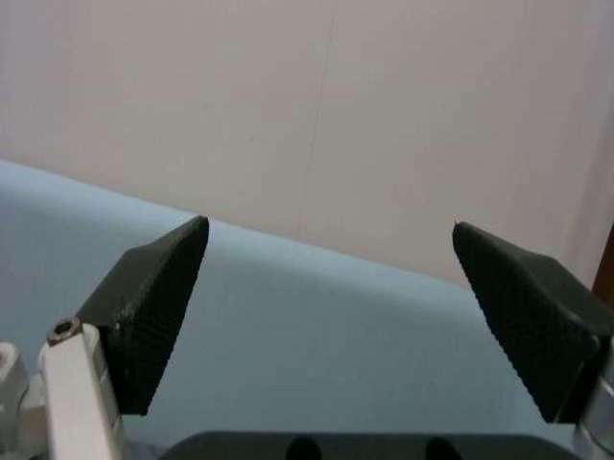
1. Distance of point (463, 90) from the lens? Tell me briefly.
Point (463, 90) appears at a camera distance of 74.6 cm.
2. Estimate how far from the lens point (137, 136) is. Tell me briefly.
The image puts point (137, 136) at a depth of 69.8 cm.
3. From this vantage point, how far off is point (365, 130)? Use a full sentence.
From the look of it, point (365, 130) is 75.4 cm from the camera.
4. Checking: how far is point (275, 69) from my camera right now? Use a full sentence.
Relative to the camera, point (275, 69) sits at a depth of 70.8 cm.
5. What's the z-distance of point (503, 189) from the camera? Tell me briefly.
The camera depth at point (503, 189) is 79.3 cm.
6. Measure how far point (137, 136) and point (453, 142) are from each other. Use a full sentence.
The real-world distance between point (137, 136) and point (453, 142) is approximately 74.9 cm.
